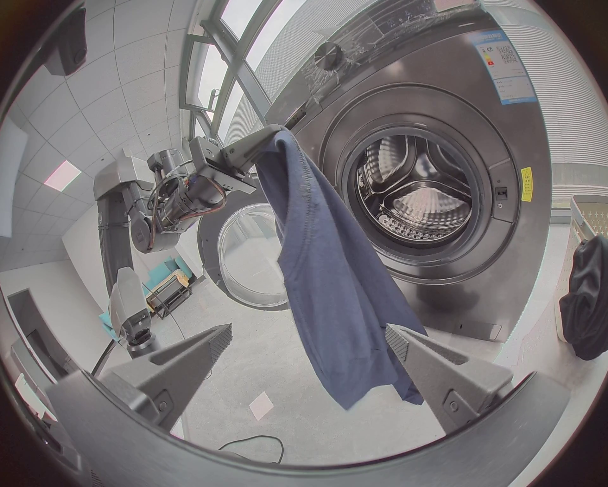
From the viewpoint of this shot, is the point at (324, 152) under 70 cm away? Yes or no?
Yes
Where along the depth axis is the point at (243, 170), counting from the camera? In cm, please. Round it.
19
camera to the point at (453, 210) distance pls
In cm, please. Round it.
43
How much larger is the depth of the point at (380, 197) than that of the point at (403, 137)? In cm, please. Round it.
21
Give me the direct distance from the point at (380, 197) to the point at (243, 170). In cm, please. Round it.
62
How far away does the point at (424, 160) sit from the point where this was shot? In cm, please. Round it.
42
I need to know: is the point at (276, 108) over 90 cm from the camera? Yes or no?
No
